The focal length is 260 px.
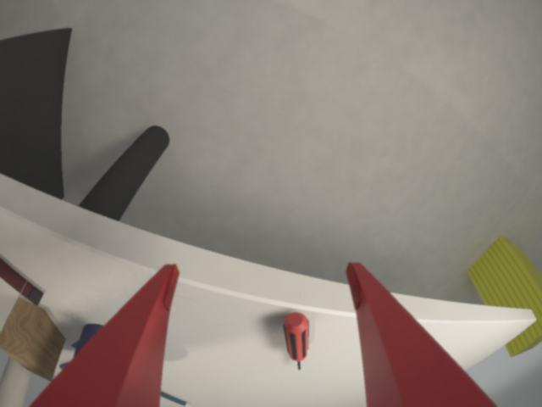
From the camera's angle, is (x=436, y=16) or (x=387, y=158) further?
(x=387, y=158)

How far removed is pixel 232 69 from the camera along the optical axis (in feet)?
2.130

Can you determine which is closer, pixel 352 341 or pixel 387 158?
pixel 352 341

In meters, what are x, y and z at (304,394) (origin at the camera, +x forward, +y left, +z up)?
(0.320, -0.050, -0.284)

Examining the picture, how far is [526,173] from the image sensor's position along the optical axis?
2.824 feet

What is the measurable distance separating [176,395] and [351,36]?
0.894 m

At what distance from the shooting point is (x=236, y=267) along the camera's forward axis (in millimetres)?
163

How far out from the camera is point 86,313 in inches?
6.68

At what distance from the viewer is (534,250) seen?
1.261m

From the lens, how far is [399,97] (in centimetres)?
69.7

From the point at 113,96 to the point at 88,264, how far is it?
742 millimetres

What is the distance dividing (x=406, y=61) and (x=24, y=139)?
1.141 m

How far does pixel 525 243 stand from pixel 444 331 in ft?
6.036

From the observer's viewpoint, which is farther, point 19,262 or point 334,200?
point 334,200

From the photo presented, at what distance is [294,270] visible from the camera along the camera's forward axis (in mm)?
1144

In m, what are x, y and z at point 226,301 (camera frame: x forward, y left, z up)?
(0.151, 0.027, -0.059)

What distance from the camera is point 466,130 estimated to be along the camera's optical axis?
75.3 cm
